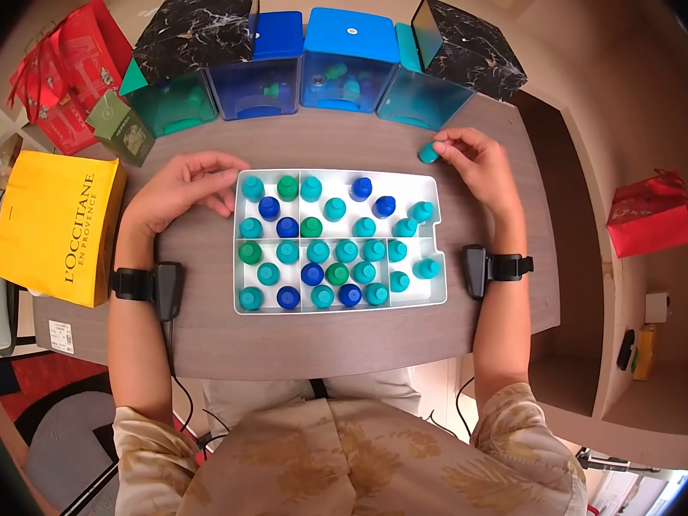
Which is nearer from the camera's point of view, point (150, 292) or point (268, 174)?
point (150, 292)

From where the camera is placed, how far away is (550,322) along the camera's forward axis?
0.388 meters

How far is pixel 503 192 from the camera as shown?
28.8 cm

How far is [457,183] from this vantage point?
38.0 cm

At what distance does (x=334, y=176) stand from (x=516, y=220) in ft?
0.809

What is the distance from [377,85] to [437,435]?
1.635 feet

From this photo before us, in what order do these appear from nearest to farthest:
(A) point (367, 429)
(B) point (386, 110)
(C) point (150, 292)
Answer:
1. (C) point (150, 292)
2. (A) point (367, 429)
3. (B) point (386, 110)

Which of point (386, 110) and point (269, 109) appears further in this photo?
point (386, 110)

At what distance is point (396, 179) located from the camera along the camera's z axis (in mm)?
339

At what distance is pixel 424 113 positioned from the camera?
1.237ft

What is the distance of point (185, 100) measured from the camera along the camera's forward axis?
303mm

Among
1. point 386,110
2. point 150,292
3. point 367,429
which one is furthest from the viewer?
point 386,110

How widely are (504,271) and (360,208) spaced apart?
0.692ft

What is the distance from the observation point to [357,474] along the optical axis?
9.70 inches

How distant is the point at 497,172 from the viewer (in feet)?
0.936

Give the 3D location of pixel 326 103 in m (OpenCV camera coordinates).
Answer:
(-0.028, -0.235, 0.353)

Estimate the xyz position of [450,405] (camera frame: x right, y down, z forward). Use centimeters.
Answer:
(50.1, 70.7, 104.3)

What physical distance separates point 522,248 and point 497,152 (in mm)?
131

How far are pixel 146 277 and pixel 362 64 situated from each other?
1.418ft

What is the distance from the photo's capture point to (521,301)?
29.9cm

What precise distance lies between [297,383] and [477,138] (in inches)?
19.76

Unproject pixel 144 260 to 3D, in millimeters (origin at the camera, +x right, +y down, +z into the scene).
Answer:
(-236, 4, 246)
